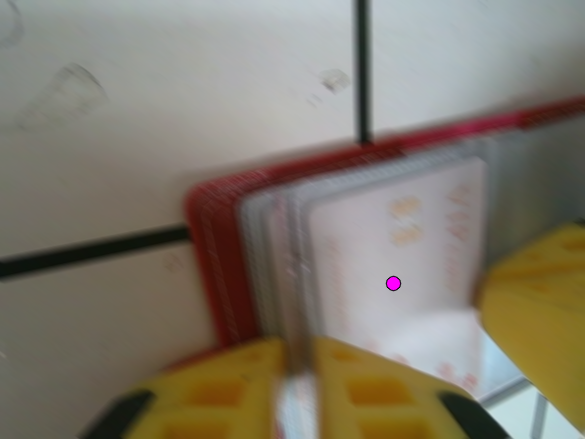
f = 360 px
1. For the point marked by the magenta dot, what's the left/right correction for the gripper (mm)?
27 millimetres to the right.
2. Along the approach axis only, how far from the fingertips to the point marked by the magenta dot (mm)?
It's 12 millimetres.
